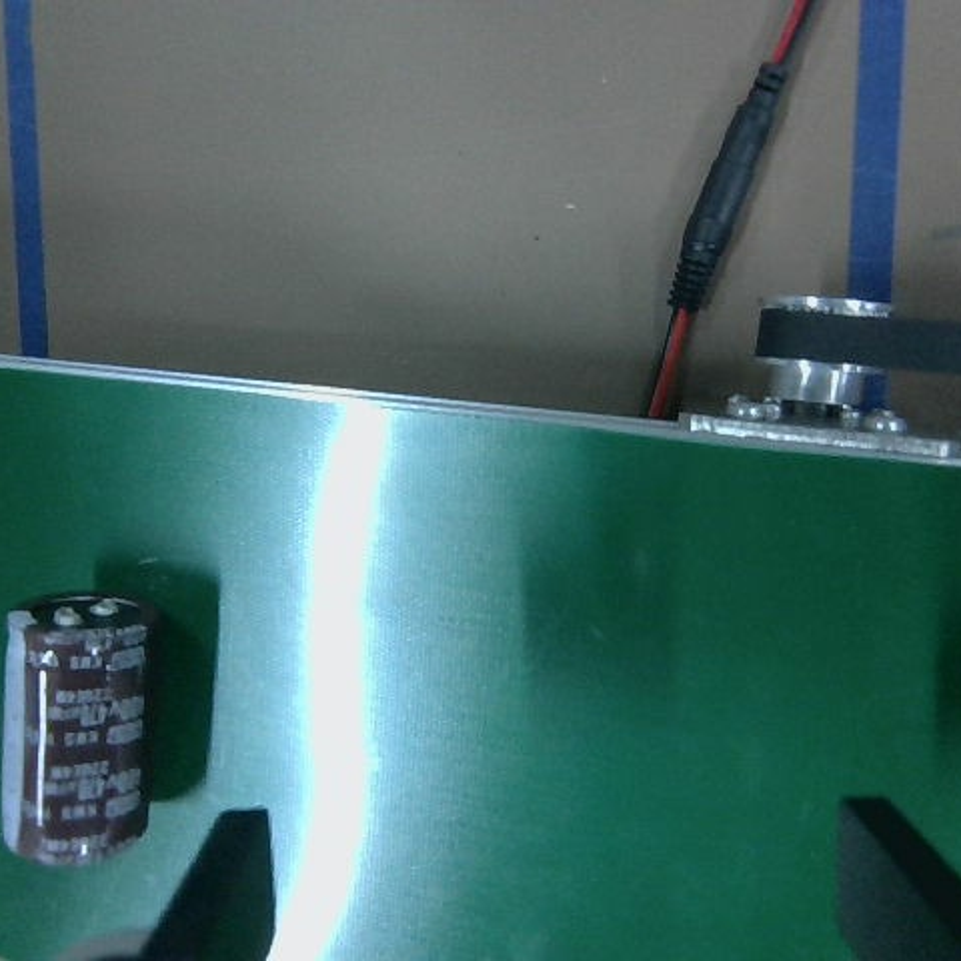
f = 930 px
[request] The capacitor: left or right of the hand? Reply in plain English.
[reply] It's left for the capacitor.
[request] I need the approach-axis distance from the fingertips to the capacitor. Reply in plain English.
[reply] Still 4cm.
